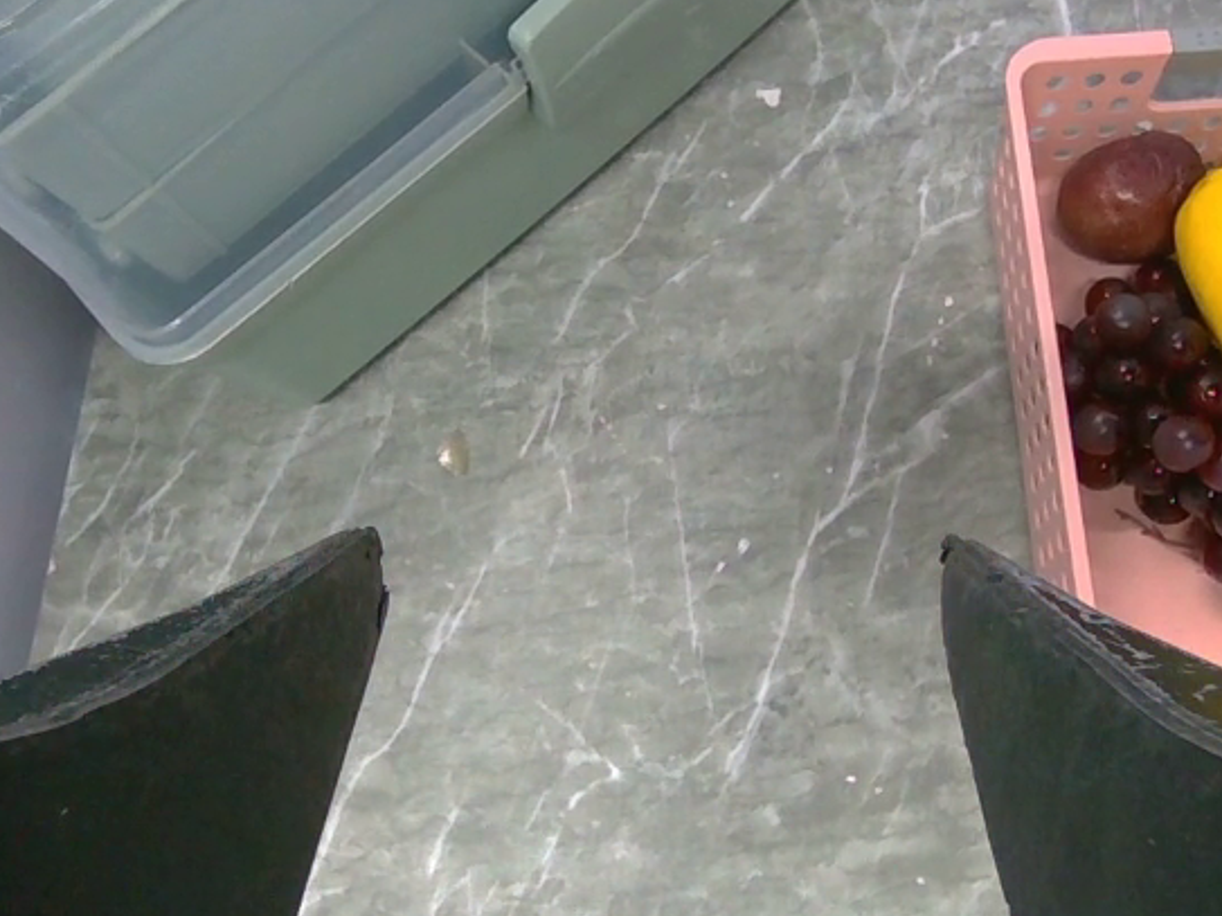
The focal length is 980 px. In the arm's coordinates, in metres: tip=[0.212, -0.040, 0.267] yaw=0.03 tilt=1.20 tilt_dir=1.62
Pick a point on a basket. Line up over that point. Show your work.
Basket: at (1052, 478)
Where the gripper would land: (707, 680)
Error right in the picture ~ 0.124 m
Error up in the picture ~ 0.066 m
Picture right, in the arm's axes = (cos(yaw), sin(yaw)) = (cos(0.03), sin(0.03)) = (1.000, 0.030)
Picture up, in the arm's axes = (-sin(yaw), cos(yaw)) = (-0.030, 1.000)
Move = error right * picture right + error up * picture up = 0.124 * (1.000, 0.030) + 0.066 * (-0.030, 1.000) = (0.122, 0.070) m
New position = tip + move = (0.212, -0.040) + (0.122, 0.070) = (0.334, 0.030) m
Distance to move = sqrt(0.122**2 + 0.070**2) = 0.141 m
Lined up to begin with (within 0.02 m)? 0.141 >= 0.02, so no
